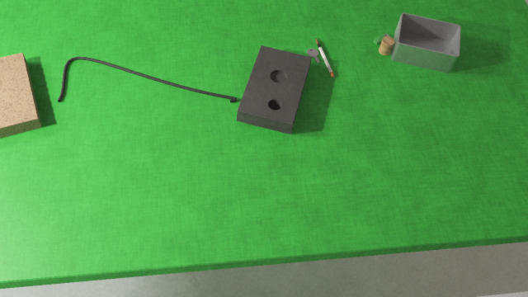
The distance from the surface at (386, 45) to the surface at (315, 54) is 0.16 m.
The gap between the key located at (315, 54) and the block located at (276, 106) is 0.02 m.
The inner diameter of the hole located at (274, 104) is 0.03 m.
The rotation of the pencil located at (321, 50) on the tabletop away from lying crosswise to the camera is 74 degrees.
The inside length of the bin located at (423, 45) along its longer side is 0.13 m.
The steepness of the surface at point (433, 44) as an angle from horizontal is 0 degrees.
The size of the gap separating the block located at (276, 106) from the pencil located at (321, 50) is 0.04 m.
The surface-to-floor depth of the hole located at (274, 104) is 0.02 m.
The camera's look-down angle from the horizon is 56 degrees.
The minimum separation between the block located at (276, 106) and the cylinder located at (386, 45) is 0.17 m.
